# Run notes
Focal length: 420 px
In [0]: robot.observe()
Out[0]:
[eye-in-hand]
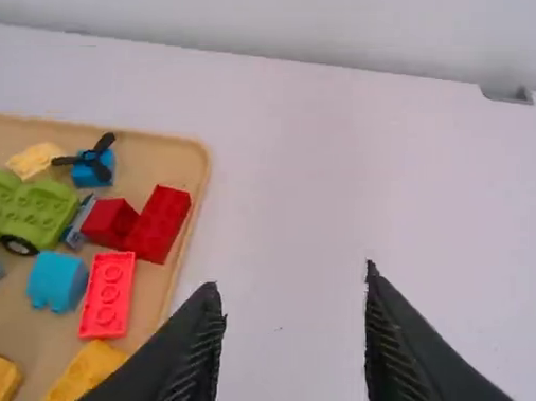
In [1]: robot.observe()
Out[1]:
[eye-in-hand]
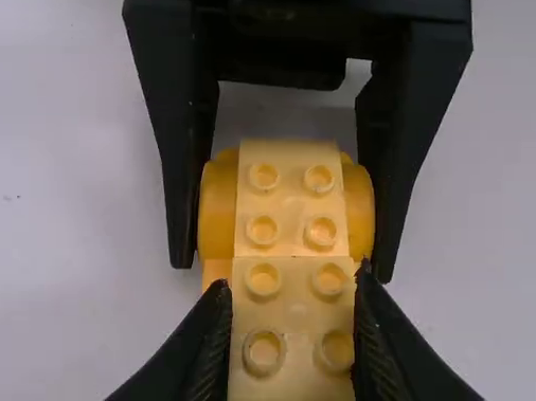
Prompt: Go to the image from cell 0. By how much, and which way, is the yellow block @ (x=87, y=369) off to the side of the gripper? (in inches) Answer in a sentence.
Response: The left/right gap between the gripper fingers and the yellow block @ (x=87, y=369) measures 5.2 in to the left.

